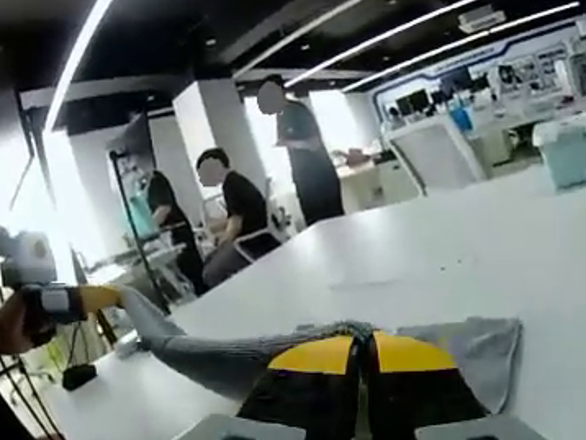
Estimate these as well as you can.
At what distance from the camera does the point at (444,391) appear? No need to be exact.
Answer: 72 mm
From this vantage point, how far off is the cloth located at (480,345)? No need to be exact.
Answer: 316 mm
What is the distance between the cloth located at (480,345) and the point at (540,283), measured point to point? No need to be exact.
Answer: 139 mm
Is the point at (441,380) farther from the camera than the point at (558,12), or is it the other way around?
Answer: The point at (558,12)
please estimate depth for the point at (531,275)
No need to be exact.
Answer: 392 mm
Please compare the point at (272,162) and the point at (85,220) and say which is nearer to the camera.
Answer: The point at (85,220)
